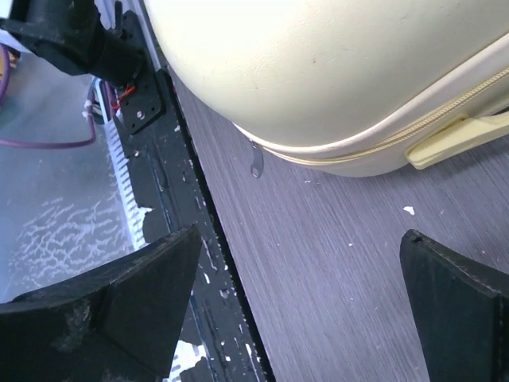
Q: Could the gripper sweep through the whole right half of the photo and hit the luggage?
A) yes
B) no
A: A) yes
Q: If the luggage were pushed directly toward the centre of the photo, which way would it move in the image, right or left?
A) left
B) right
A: A) left
